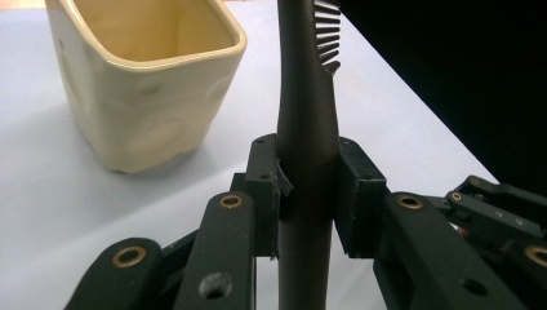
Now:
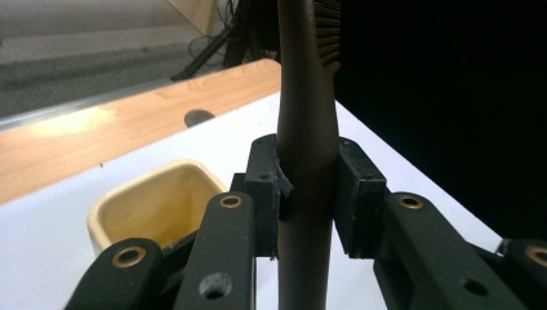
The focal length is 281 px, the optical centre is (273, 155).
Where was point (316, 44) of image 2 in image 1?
moved
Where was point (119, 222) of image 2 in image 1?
[87, 18]
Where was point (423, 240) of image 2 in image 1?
on the gripper
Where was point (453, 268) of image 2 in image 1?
on the gripper
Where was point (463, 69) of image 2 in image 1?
[490, 28]
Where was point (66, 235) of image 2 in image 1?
[31, 61]
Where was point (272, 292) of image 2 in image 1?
hidden
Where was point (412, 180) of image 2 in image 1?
[418, 112]
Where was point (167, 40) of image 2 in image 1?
out of view
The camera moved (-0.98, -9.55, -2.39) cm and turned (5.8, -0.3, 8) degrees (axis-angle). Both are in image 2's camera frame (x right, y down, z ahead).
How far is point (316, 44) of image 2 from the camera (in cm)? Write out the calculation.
In image 1: it moved, so can't triangulate
Estimated depth ≈ 8.2 cm
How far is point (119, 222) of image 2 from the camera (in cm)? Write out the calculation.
In image 1: (87, 18)
Lens distortion: small
Without the rotation = (87, 18) rotated by (-5.8, 0.3, -8) degrees = (81, 77)
Disparity in y = 77 − 222 = -145 px
Pixels from centre = 77 − 155 = -78 px
Depth = (focal length × move down − pixels from centre × move ahead) / disparity = (281 × (-9.55) − (-78) × (-2.39)) / (-145) = (-2683.55 − 186.42) / (-145) = -2869.97 / (-145) = 19.8 cm
